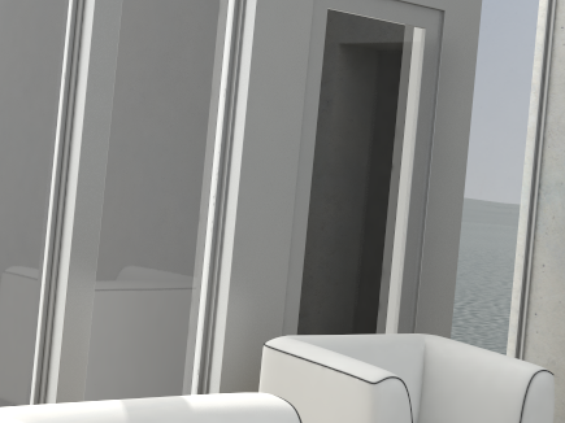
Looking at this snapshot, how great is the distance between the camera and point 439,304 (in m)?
5.47

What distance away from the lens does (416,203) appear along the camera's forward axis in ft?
17.5

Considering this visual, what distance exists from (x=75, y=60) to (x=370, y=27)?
1.44 meters

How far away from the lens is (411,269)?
17.6 feet

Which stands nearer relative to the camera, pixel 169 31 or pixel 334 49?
pixel 169 31

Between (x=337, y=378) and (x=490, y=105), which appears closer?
(x=337, y=378)

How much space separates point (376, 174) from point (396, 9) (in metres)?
0.75

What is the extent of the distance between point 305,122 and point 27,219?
128cm

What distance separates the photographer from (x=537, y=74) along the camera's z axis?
595 cm

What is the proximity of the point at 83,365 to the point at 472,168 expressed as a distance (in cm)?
231

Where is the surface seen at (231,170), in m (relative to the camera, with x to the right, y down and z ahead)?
(-0.21, -0.17, 4.71)

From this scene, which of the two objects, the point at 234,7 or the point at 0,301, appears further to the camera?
the point at 234,7

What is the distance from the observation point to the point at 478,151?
18.8ft

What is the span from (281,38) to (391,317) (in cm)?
144

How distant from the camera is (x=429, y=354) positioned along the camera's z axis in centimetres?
437

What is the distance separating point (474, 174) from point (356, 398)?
2329 millimetres

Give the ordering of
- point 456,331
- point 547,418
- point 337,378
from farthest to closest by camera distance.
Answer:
1. point 456,331
2. point 547,418
3. point 337,378

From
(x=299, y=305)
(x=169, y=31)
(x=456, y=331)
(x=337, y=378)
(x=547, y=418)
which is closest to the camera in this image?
(x=337, y=378)

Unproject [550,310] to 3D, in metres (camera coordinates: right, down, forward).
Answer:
(1.38, 0.51, 5.91)

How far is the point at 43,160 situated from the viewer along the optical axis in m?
4.24

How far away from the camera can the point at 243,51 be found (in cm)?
468

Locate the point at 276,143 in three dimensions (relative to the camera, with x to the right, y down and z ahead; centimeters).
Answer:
(-3, -28, 476)

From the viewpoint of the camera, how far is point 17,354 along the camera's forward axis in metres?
4.26
